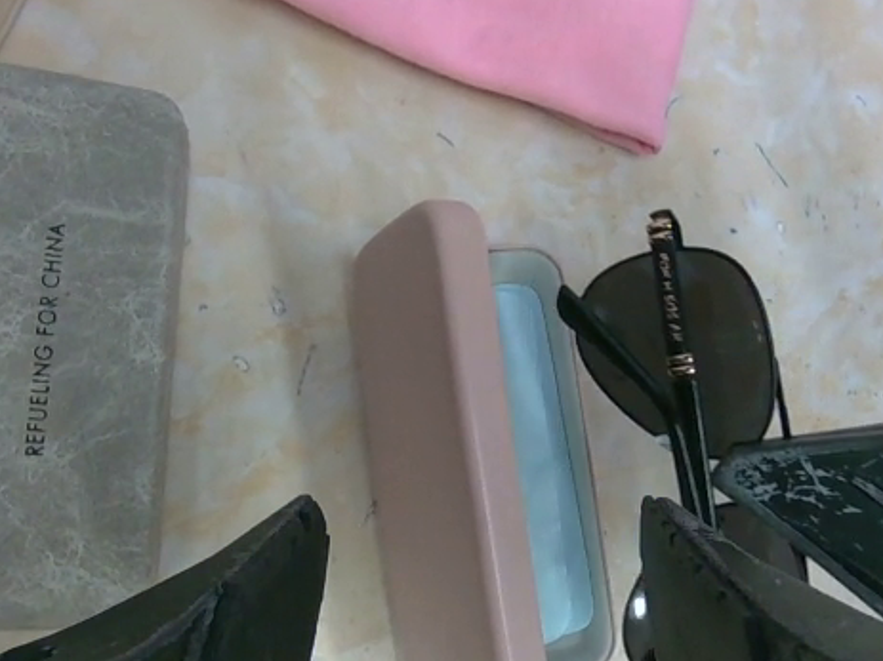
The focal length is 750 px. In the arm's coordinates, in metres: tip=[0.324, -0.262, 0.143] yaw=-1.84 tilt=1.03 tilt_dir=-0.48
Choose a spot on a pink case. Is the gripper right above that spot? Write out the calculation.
Pink case: at (441, 517)
Spot straight below the gripper: (389, 516)
Error right in the picture: about 0.008 m
Error up in the picture: about 0.000 m
Picture right, in the arm's axes = (cos(yaw), sin(yaw)) = (cos(-1.84), sin(-1.84)) = (-0.266, -0.964)
Picture up, in the arm's axes = (-sin(yaw), cos(yaw)) = (0.964, -0.266)
Move = error right * picture right + error up * picture up = 0.008 * (-0.266, -0.964) + 0.000 * (0.964, -0.266) = (-0.002, -0.008) m
Target = tip + move = (0.324, -0.262) + (-0.002, -0.008) = (0.322, -0.270) m
Distance to move = sqrt((-0.002)^2 + (-0.008)^2) = 0.008 m
Lined up (within 0.02 m)? 0.008 < 0.02, so yes
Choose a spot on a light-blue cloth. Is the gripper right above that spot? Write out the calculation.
Light-blue cloth: at (542, 460)
Spot straight below the gripper: (389, 516)
Error right in the picture: about 0.064 m
Error up in the picture: about 0.022 m
Picture right, in the arm's axes = (cos(yaw), sin(yaw)) = (cos(-1.84), sin(-1.84)) = (-0.266, -0.964)
Picture up, in the arm's axes = (-sin(yaw), cos(yaw)) = (0.964, -0.266)
Move = error right * picture right + error up * picture up = 0.064 * (-0.266, -0.964) + 0.022 * (0.964, -0.266) = (0.004, -0.068) m
Target = tip + move = (0.324, -0.262) + (0.004, -0.068) = (0.328, -0.330) m
Distance to move = sqrt(0.004^2 + (-0.068)^2) = 0.068 m
Lined up (within 0.02 m)? 0.068 >= 0.02, so no
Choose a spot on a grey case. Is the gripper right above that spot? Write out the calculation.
Grey case: at (41, 345)
Spot straight below the gripper: (389, 516)
Error right in the picture: about -0.103 m
Error up in the picture: about 0.048 m
Picture right, in the arm's axes = (cos(yaw), sin(yaw)) = (cos(-1.84), sin(-1.84)) = (-0.266, -0.964)
Picture up, in the arm's axes = (-sin(yaw), cos(yaw)) = (0.964, -0.266)
Move = error right * picture right + error up * picture up = -0.103 * (-0.266, -0.964) + 0.048 * (0.964, -0.266) = (0.074, 0.087) m
Target = tip + move = (0.324, -0.262) + (0.074, 0.087) = (0.398, -0.175) m
Distance to move = sqrt(0.074^2 + 0.087^2) = 0.114 m
Lined up (within 0.02 m)? 0.114 >= 0.02, so no
